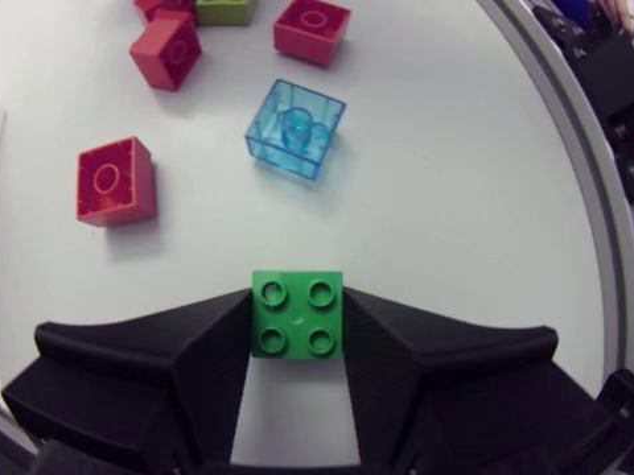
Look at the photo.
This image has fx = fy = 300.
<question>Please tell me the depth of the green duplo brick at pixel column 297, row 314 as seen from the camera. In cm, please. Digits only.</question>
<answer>10.0</answer>
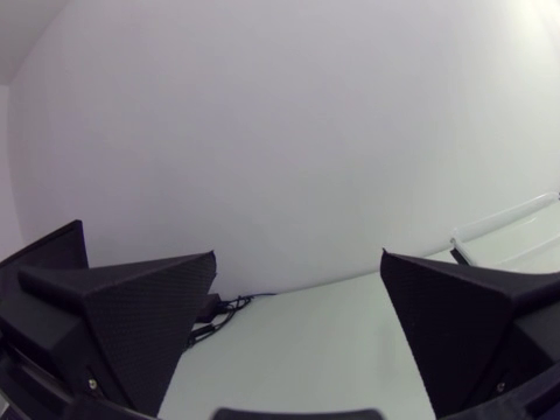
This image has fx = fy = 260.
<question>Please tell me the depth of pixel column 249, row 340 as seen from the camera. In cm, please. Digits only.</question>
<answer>63.4</answer>
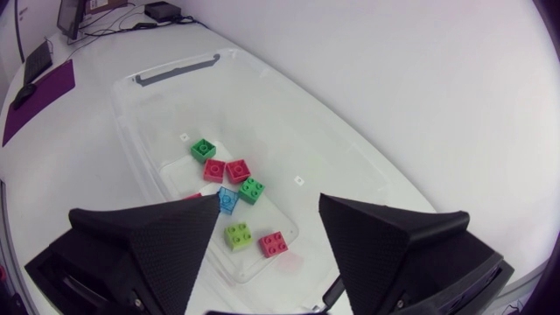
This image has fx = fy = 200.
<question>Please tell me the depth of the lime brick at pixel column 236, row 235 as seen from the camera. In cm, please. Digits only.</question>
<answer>25.7</answer>
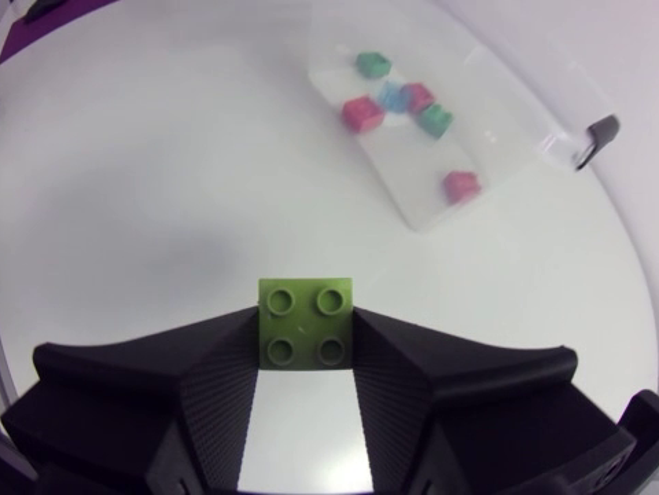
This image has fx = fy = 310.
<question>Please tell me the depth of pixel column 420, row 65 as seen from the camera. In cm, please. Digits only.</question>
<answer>17.5</answer>
